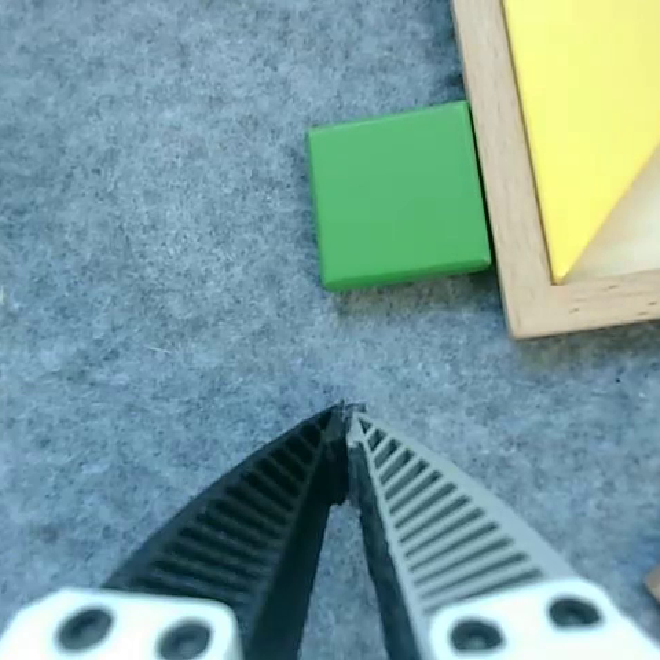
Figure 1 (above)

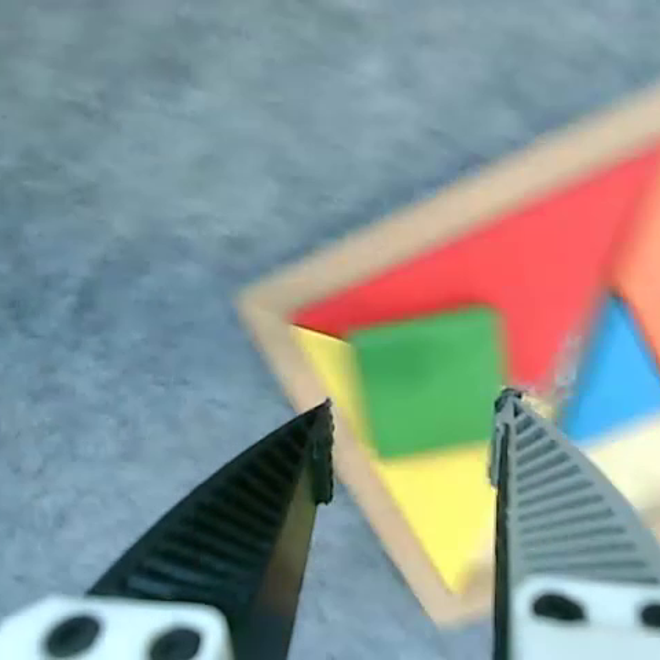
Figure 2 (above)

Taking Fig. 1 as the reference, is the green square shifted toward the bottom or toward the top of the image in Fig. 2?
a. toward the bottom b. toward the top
a

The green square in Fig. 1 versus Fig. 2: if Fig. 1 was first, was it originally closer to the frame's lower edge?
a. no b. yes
a

